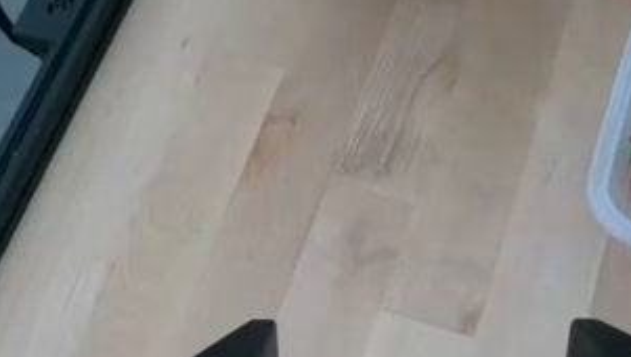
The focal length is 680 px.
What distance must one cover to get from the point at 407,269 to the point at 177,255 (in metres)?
0.121

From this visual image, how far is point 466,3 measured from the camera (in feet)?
1.259

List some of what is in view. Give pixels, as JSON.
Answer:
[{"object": "clear tupperware", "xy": [615, 190]}]

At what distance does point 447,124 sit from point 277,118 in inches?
3.65

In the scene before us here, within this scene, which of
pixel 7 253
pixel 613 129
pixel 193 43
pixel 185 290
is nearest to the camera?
pixel 613 129

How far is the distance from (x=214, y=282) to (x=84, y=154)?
113 millimetres

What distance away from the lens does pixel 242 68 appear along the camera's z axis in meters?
0.397

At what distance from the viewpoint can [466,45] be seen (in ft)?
1.224

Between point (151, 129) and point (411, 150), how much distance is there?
0.148 meters

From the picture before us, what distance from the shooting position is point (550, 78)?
0.354 m

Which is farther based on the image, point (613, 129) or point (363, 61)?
point (363, 61)

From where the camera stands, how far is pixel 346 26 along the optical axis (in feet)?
1.294

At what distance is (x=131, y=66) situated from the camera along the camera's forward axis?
413mm

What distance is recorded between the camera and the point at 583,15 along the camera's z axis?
36.5 cm

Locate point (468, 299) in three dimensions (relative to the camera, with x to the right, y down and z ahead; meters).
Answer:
(0.073, 0.058, 0.316)

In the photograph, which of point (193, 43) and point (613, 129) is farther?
point (193, 43)

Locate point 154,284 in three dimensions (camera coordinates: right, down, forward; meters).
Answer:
(-0.083, 0.055, 0.355)

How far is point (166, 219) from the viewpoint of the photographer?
1.209ft
